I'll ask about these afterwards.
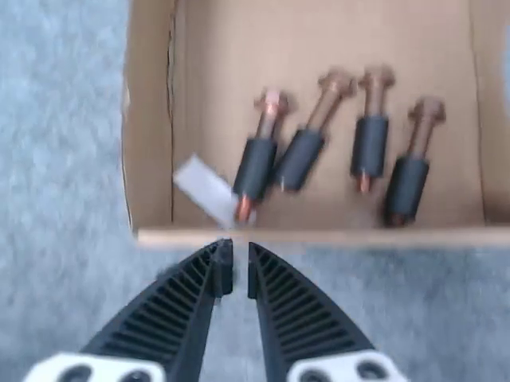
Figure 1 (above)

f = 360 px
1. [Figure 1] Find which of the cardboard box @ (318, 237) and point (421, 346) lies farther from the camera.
Point (421, 346).
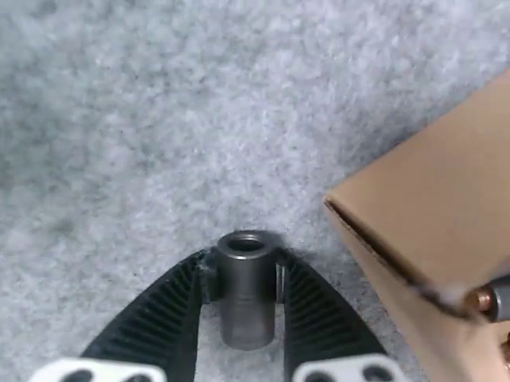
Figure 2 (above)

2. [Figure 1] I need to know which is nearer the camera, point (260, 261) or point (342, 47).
Point (260, 261).
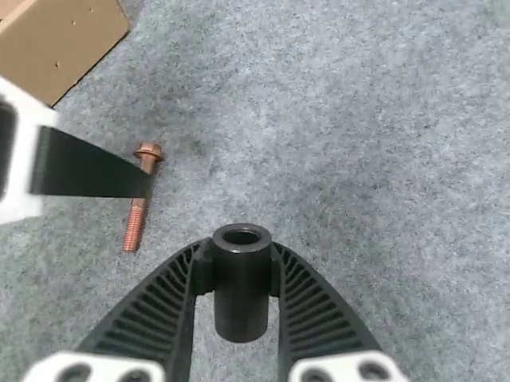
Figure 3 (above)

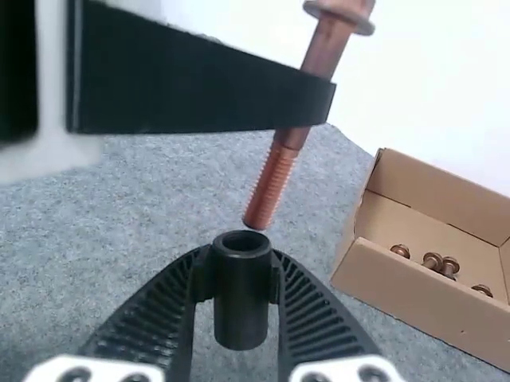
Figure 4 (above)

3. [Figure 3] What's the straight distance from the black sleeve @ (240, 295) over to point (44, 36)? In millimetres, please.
247 millimeters.
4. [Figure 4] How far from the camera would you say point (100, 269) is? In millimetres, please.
302 millimeters.
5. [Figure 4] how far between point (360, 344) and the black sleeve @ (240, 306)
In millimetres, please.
48 millimeters.
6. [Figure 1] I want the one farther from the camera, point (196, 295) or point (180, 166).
Point (180, 166).
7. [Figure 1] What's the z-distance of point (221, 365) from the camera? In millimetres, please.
200 millimeters.
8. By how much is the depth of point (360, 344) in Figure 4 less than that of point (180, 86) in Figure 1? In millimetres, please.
132 millimeters.
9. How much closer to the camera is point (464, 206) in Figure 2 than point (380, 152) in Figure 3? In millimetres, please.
162 millimeters.
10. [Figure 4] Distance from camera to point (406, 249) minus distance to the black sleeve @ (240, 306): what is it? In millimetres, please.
263 millimeters.
